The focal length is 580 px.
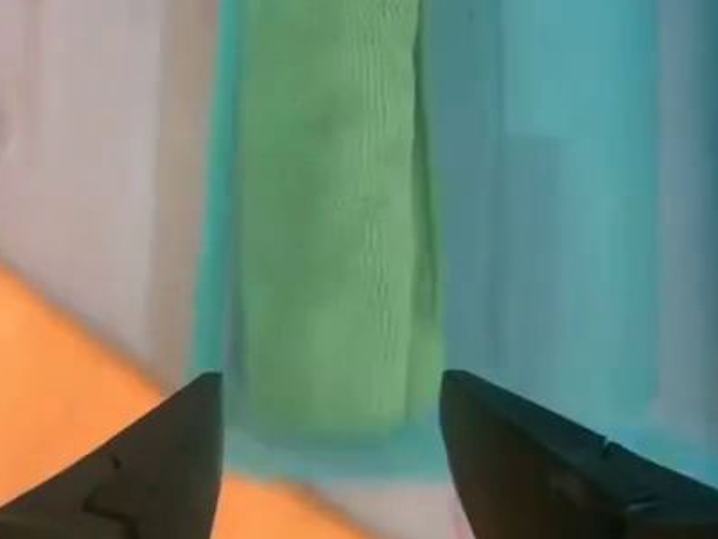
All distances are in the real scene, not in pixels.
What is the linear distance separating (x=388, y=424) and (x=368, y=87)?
9.8 cm

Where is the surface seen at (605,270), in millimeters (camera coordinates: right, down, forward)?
(93, 1, 238)

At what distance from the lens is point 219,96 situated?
8.35 inches

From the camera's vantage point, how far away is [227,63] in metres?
0.214

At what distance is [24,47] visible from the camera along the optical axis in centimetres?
19.7

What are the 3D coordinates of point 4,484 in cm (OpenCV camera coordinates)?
(-11.9, 7.2, 17.8)

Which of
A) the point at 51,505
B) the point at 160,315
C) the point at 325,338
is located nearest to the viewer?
the point at 51,505

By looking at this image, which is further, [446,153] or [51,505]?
[446,153]

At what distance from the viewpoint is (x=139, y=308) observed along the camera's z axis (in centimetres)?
19.6

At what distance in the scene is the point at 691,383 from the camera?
23.7cm

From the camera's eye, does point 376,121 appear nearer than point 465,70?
Yes

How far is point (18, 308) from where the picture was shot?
186mm

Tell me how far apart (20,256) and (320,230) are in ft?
0.353

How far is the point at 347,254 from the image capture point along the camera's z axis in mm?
168

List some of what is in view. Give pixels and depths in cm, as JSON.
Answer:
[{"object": "lime green towel", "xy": [329, 200], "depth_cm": 17.0}]

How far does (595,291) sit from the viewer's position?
0.776 ft

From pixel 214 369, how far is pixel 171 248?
45 mm

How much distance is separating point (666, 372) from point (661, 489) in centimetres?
19.1
